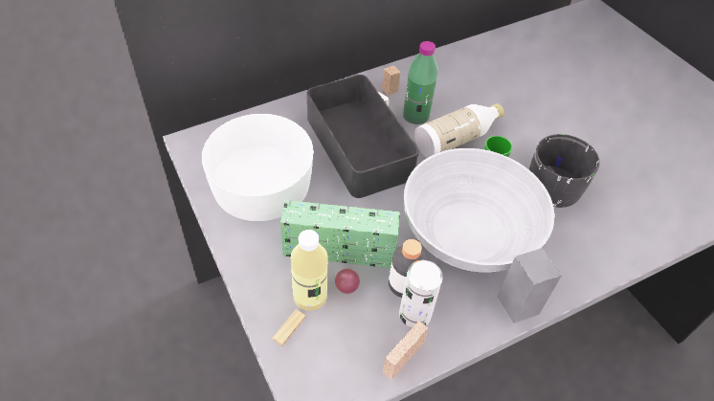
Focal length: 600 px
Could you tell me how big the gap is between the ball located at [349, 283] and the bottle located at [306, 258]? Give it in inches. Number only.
0.6

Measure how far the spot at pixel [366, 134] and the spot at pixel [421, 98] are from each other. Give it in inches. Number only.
5.4

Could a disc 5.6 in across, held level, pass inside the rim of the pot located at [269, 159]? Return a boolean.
True

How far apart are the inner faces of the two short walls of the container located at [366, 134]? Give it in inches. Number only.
9.9

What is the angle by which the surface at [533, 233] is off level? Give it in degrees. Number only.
54

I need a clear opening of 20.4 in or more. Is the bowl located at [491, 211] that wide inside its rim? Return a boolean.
False

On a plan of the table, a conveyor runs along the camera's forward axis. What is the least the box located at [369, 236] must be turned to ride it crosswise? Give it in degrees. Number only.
5

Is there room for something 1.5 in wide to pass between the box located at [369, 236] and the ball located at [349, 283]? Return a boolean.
False

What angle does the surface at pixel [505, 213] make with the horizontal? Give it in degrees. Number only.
38

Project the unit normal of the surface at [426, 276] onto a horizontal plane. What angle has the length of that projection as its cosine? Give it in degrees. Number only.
90

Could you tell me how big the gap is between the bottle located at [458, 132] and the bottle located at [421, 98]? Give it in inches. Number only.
1.5

